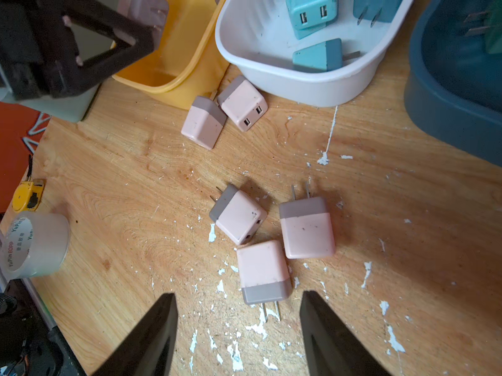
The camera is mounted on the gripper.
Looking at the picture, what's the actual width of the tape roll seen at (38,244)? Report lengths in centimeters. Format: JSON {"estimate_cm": 10.5}
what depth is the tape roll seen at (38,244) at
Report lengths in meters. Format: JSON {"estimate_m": 0.313}
